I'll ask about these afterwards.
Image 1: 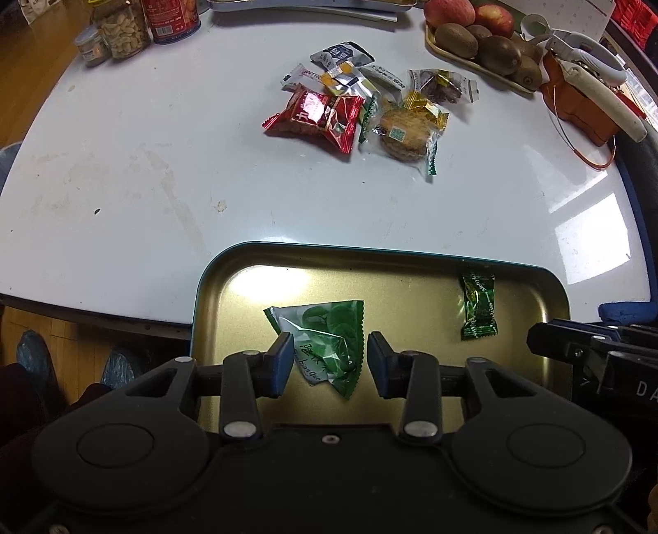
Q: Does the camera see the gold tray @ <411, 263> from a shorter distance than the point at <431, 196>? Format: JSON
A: {"answer": true}
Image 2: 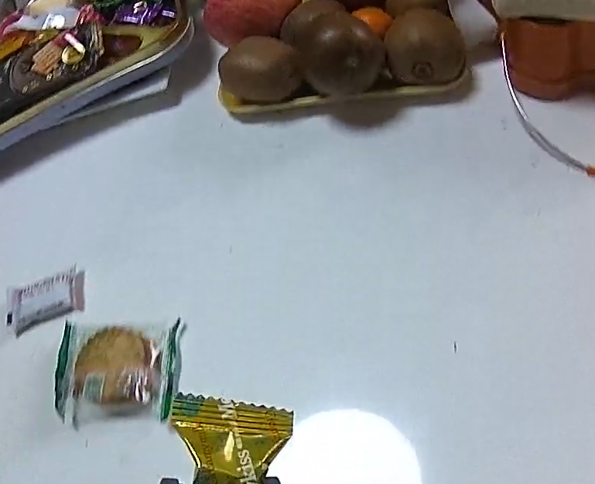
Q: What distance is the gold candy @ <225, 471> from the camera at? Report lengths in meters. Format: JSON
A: {"answer_m": 0.126}
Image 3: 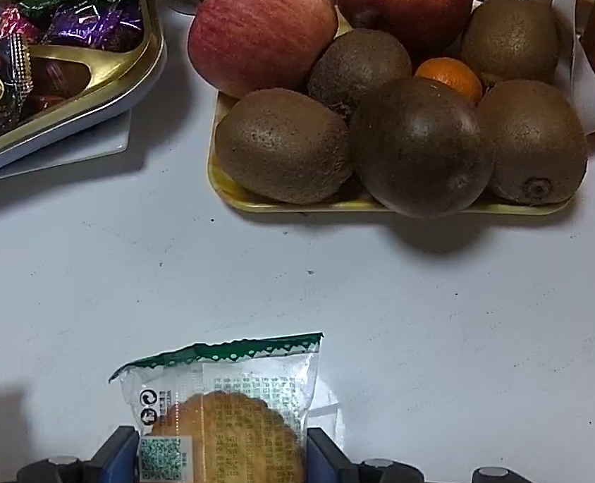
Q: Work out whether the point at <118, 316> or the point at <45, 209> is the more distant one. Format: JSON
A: {"answer": "point at <45, 209>"}
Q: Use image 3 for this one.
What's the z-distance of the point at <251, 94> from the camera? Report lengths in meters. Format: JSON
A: {"answer_m": 0.240}
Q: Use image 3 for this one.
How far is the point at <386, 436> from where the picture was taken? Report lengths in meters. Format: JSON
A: {"answer_m": 0.210}
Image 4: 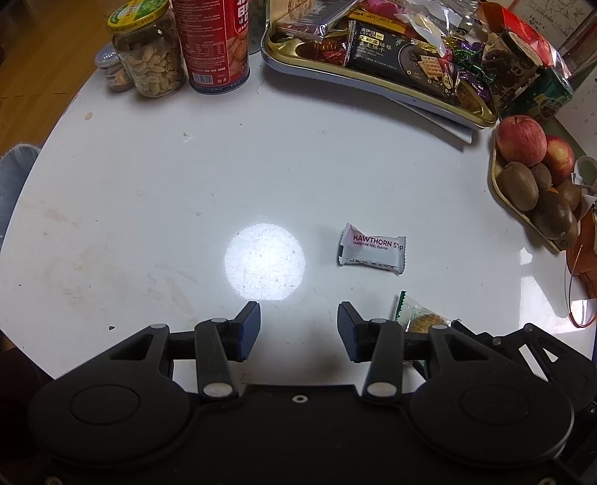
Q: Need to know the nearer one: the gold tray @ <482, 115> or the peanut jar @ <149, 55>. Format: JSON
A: {"answer": "peanut jar"}
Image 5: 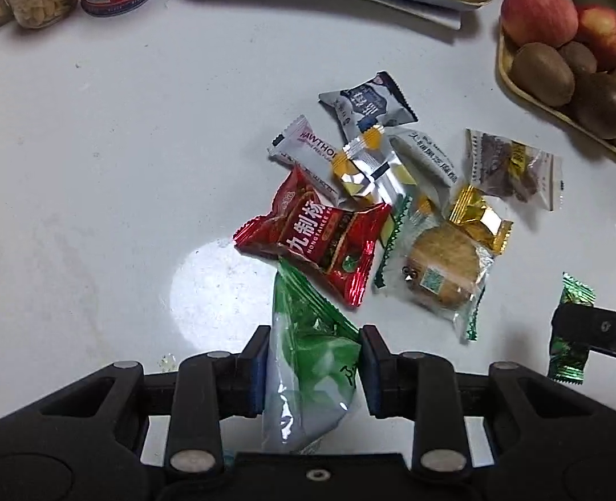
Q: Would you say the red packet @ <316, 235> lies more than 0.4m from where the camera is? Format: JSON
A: {"answer": false}
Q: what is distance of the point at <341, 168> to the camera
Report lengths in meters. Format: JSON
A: {"answer_m": 0.265}
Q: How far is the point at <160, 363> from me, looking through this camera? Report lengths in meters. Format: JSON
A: {"answer_m": 0.238}
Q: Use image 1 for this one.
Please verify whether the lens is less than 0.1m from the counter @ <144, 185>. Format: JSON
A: {"answer": false}
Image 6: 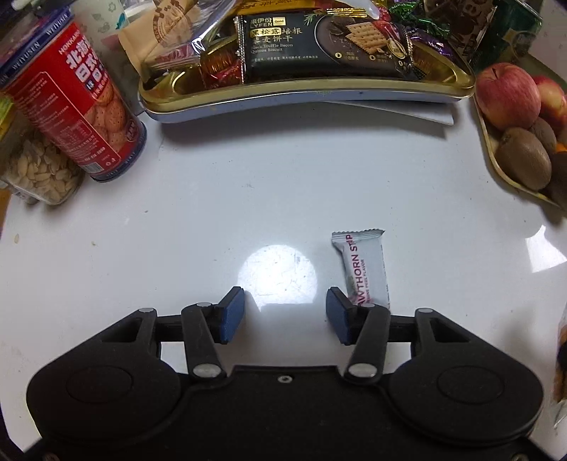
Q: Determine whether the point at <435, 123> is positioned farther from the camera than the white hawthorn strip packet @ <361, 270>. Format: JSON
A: {"answer": true}
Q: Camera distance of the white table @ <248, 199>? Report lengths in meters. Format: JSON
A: {"answer_m": 0.193}
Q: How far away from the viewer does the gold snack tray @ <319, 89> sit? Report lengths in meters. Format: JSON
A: {"answer_m": 0.166}
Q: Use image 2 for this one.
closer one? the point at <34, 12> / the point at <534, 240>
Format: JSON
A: {"answer": "point at <534, 240>"}
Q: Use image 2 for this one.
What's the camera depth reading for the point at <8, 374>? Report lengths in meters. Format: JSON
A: {"answer_m": 0.367}
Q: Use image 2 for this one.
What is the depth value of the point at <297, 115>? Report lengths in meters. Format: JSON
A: {"answer_m": 0.423}
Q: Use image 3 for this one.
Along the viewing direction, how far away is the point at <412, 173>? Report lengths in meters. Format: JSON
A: {"answer_m": 0.200}
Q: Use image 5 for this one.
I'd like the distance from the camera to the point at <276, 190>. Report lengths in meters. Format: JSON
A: {"answer_m": 0.282}
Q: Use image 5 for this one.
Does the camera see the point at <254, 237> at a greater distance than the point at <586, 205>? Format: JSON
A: {"answer": false}
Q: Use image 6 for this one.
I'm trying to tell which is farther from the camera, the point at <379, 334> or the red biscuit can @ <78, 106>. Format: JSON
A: {"answer": "red biscuit can @ <78, 106>"}
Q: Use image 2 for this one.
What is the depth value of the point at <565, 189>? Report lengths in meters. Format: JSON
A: {"answer_m": 0.330}
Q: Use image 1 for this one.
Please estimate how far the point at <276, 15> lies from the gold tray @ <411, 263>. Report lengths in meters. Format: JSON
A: {"answer_m": 0.404}
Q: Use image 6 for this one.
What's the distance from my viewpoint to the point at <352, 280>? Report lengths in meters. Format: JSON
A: {"answer_m": 0.157}
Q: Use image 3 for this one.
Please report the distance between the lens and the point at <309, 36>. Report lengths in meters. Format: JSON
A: {"answer_m": 0.241}
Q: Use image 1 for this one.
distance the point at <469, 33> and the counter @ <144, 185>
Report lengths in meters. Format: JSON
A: {"answer_m": 0.447}
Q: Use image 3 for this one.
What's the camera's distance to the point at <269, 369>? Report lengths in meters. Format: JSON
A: {"answer_m": 0.138}
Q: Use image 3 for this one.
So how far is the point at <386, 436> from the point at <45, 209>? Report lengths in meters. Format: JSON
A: {"answer_m": 0.228}
